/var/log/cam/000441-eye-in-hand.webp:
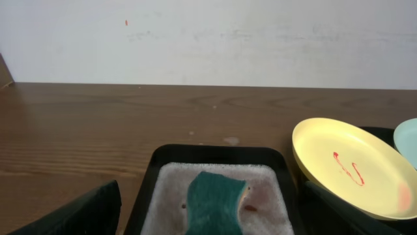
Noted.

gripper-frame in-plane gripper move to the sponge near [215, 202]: 6 mm to the right, 124 mm down
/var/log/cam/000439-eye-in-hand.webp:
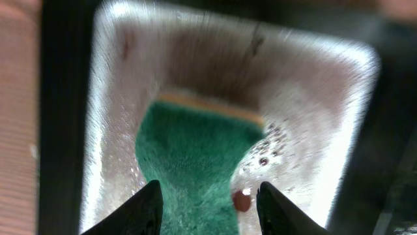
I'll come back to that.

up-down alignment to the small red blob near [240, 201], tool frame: 45 mm down
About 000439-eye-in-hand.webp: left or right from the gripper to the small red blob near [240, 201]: Right
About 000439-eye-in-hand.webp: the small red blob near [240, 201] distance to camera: 148 mm
